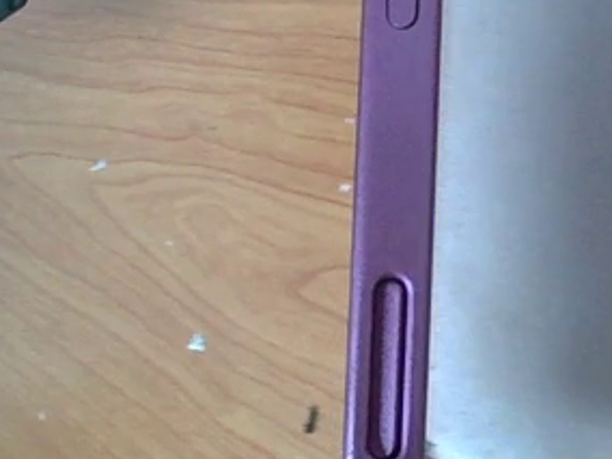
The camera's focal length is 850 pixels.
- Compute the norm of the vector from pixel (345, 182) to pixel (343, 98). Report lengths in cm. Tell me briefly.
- The direct distance between pixel (345, 182) and pixel (343, 98) works out to 2.1 centimetres.
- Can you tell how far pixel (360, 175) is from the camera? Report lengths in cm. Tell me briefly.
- The depth of pixel (360, 175) is 7.7 centimetres.
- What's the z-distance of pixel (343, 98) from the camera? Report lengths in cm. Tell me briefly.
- From where the picture was taken, pixel (343, 98) is about 21.2 centimetres away.
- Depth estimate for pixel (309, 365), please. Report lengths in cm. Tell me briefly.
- The depth of pixel (309, 365) is 21.4 centimetres.
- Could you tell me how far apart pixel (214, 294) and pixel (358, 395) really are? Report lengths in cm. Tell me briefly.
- Going straight from pixel (214, 294) to pixel (358, 395) covers 17.0 centimetres.
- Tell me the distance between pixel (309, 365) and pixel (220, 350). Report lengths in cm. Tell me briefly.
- Straight-line distance, pixel (309, 365) to pixel (220, 350): 3.5 centimetres.
